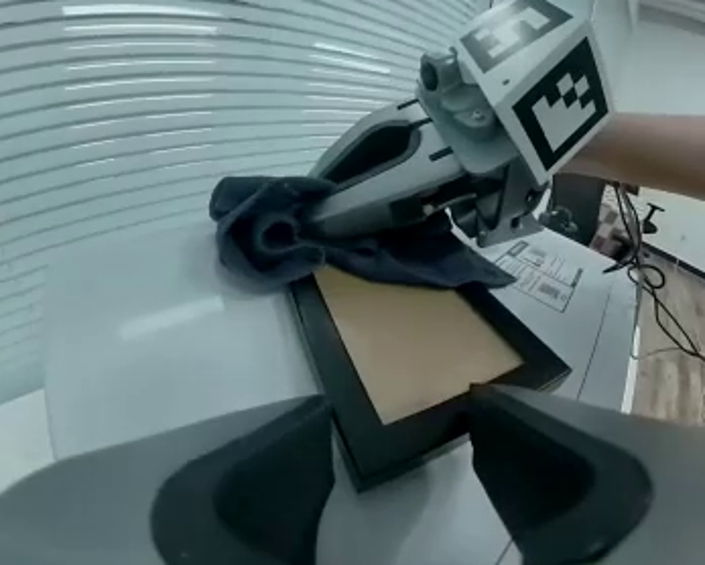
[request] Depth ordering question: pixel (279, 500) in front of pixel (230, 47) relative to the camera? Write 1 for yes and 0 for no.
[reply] 1
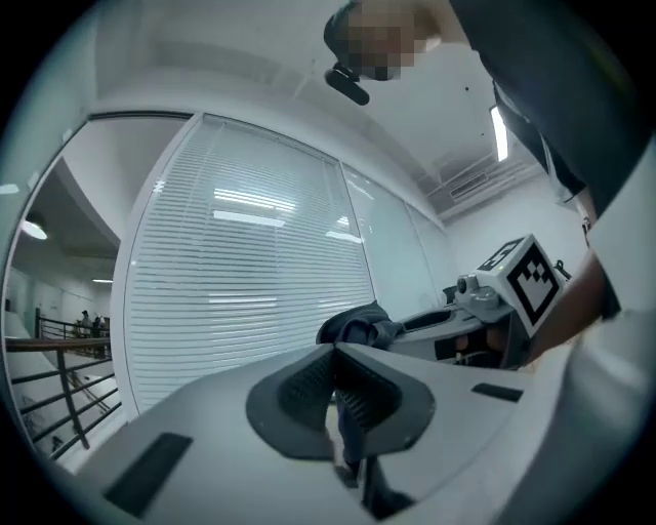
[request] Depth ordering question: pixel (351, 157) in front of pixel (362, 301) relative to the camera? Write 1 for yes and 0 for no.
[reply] 0
